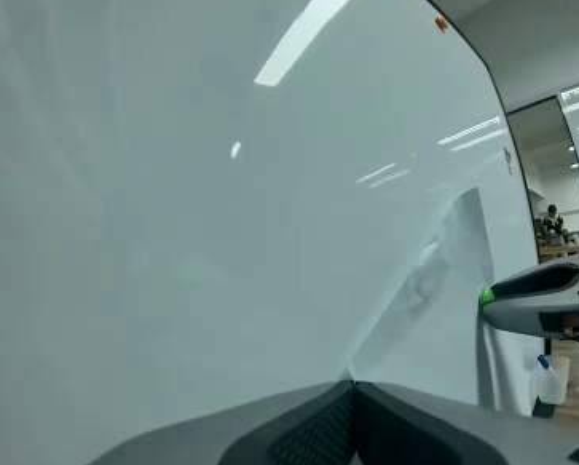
Need the closer of the spot at pixel 201,170 and the paper at 445,286 to the camera.
A. the paper at 445,286
B. the spot at pixel 201,170
B. the spot at pixel 201,170
does the spot at pixel 244,379 exceed 200 mm in distance from the camera
A. No
B. Yes
A. No
Say the depth of the spot at pixel 147,235.
A. 152 mm
B. 289 mm
C. 80 mm
C. 80 mm
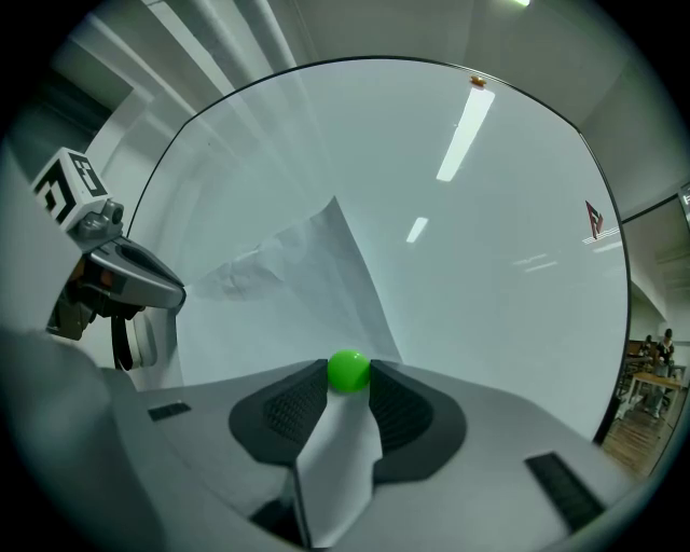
Need the closer of the board at 486,270 and the spot at pixel 250,240 to the camera.
A. the board at 486,270
B. the spot at pixel 250,240
A. the board at 486,270
does the spot at pixel 461,341 exceed 180 mm in distance from the camera
A. Yes
B. No
B. No
Say the depth of the green ball magnet at 348,371.
A. 194 mm
B. 59 mm
C. 107 mm
C. 107 mm
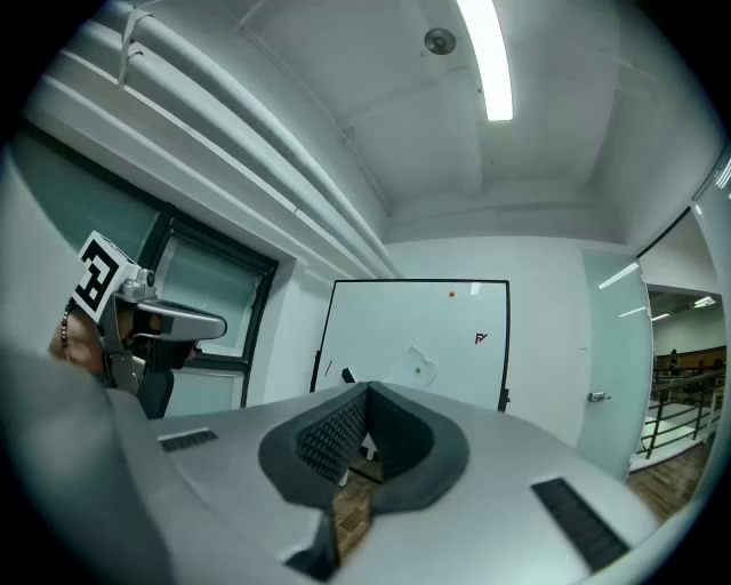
Need the closer of the spot at pixel 299,312 and the paper at 419,367 to the camera.
A. the paper at 419,367
B. the spot at pixel 299,312
A. the paper at 419,367
does the spot at pixel 222,305 exceed 690 mm in distance from the camera
A. Yes
B. No
A. Yes
Say the depth of the spot at pixel 241,222.
A. 1485 mm
B. 855 mm
B. 855 mm
